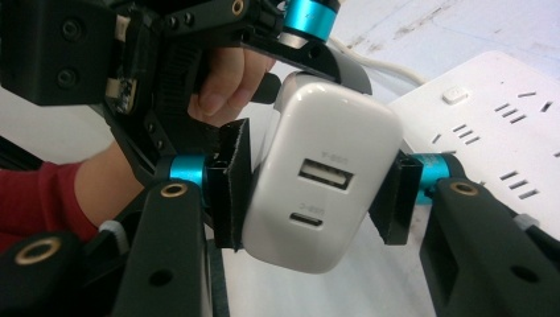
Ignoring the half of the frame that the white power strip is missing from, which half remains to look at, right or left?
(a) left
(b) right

(b)

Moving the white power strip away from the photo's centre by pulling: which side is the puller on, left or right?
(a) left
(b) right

(b)

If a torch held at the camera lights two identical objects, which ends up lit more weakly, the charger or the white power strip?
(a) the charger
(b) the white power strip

(b)

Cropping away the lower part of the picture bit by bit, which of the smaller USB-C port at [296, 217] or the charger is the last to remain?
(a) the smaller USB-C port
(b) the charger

(b)

